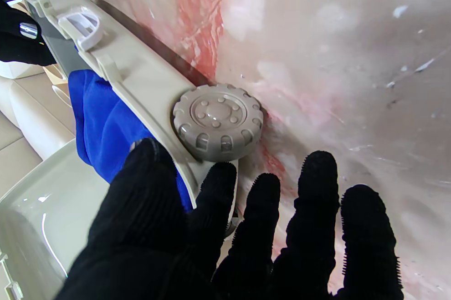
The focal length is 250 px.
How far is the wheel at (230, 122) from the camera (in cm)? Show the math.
Actual span ≈ 5.6 cm
Endpoints: (173, 126), (264, 120)
Span in pixels = √((264 − 173)² + (126 − 120)²) = 91 px
Distance = focal length × actual span / span in pixels = 250 × 5.6 / 91 = 15.4 cm
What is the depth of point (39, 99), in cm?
57.8
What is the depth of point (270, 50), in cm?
13.8
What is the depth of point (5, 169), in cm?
46.9
